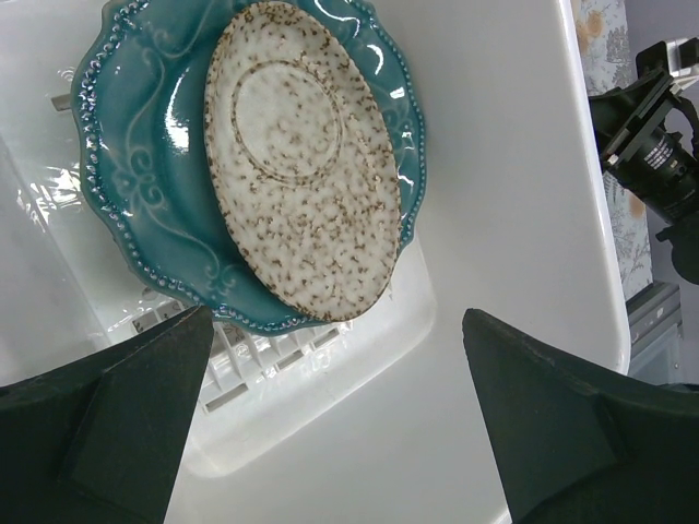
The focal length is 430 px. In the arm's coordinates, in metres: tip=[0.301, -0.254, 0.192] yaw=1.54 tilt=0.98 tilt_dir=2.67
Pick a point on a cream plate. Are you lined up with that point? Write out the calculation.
Cream plate: at (299, 150)
Going straight down, the gripper lands at: (244, 295)
Error right in the picture ≈ 0.029 m
Error up in the picture ≈ 0.080 m
Picture right, in the arm's axes = (cos(yaw), sin(yaw)) = (cos(1.54), sin(1.54)) = (0.031, 1.000)
Picture up, in the arm's axes = (-sin(yaw), cos(yaw)) = (-1.000, 0.031)
Move = error right × picture right + error up × picture up = 0.029 × (0.031, 1.000) + 0.080 × (-1.000, 0.031) = (-0.079, 0.031) m
Target = tip + move = (0.301, -0.254) + (-0.079, 0.031) = (0.222, -0.223) m
Length of the move = √((-0.079)² + 0.031²) = 0.085 m
Lined up (within 0.02 m)? 0.085 ≥ 0.02, so no
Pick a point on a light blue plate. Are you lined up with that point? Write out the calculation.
Light blue plate: at (137, 95)
Going straight down, the gripper lands at: (244, 295)
Error right in the picture ≈ -0.053 m
Error up in the picture ≈ 0.094 m
Picture right, in the arm's axes = (cos(yaw), sin(yaw)) = (cos(1.54), sin(1.54)) = (0.031, 1.000)
Picture up, in the arm's axes = (-sin(yaw), cos(yaw)) = (-1.000, 0.031)
Move = error right × picture right + error up × picture up = -0.053 × (0.031, 1.000) + 0.094 × (-1.000, 0.031) = (-0.096, -0.050) m
Target = tip + move = (0.301, -0.254) + (-0.096, -0.050) = (0.205, -0.304) m
Length of the move = √((-0.096)² + (-0.050)²) = 0.108 m
Lined up (within 0.02 m)? 0.108 ≥ 0.02, so no
